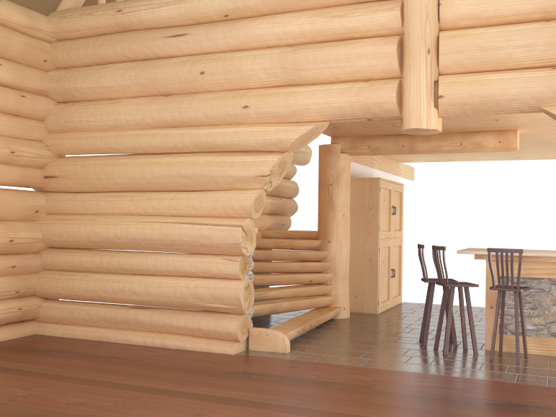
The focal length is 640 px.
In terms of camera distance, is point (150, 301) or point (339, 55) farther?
point (150, 301)

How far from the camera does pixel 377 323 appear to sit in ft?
33.3

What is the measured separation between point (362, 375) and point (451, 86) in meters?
3.16

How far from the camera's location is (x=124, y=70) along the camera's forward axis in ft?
27.5

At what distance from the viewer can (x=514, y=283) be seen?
7.99 meters

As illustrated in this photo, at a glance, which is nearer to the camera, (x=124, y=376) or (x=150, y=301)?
(x=124, y=376)

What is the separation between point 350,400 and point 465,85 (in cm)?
340

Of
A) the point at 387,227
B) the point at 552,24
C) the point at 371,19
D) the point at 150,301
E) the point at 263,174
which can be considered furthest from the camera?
the point at 387,227

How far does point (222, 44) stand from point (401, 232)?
6258 mm

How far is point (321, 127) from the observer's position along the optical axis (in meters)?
7.40

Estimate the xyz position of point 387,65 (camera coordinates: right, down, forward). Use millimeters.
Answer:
(1206, -1564, 6992)

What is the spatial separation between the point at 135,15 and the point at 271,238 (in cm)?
445

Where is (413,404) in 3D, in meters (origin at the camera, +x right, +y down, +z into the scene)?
(1.19, 1.72, 5.55)

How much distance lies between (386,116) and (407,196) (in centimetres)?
914

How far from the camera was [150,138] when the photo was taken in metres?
8.25

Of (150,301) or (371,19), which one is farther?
(150,301)

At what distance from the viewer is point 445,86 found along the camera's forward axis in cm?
669

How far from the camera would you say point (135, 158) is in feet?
27.6

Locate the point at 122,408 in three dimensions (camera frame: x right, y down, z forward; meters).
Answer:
(-1.30, 1.67, 5.35)

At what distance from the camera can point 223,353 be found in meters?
7.62

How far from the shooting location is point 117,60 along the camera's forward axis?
865cm

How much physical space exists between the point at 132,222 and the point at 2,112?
2199mm

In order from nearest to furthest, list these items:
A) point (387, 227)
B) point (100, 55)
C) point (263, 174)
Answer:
1. point (263, 174)
2. point (100, 55)
3. point (387, 227)
